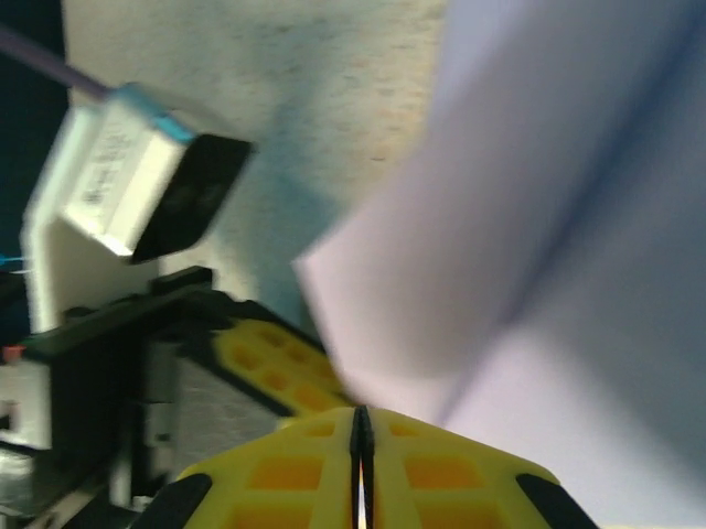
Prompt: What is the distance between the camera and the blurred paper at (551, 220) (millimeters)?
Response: 103 mm

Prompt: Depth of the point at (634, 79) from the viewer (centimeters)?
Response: 8.7 cm

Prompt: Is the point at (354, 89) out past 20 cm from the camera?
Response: no

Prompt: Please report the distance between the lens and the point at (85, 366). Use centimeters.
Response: 11.1 cm

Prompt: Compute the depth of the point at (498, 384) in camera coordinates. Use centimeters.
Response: 11.9 cm

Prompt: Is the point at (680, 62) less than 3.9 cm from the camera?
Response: no

